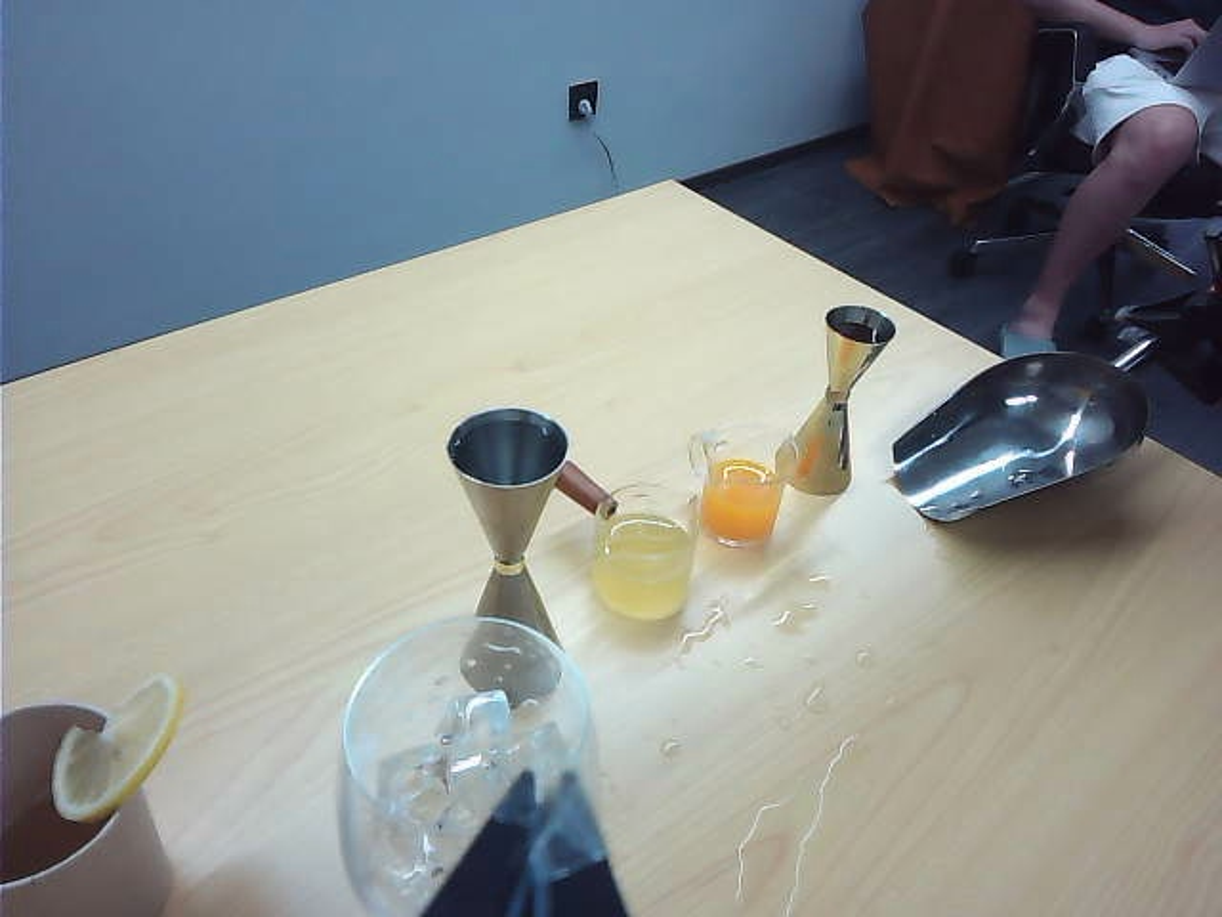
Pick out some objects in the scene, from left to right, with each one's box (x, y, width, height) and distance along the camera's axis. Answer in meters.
1. white cup: [0, 705, 172, 212], 0.321 m
2. lemon slice: [52, 674, 131, 147], 0.324 m
3. ice cube: [370, 818, 56, 68], 0.223 m
4. ice cube: [378, 745, 69, 61], 0.224 m
5. metal jigger: [447, 407, 120, 235], 0.387 m
6. black wall socket: [569, 80, 29, 40], 2.224 m
7. small glass pitcher: [592, 483, 107, 138], 0.514 m
8. small glass pitcher: [689, 424, 107, 122], 0.540 m
9. metal jigger: [777, 306, 118, 189], 0.535 m
10. brown cloth: [848, 0, 187, 224], 2.711 m
11. metal ice scoop: [892, 340, 261, 182], 0.622 m
12. black office chair: [949, 25, 273, 309], 2.727 m

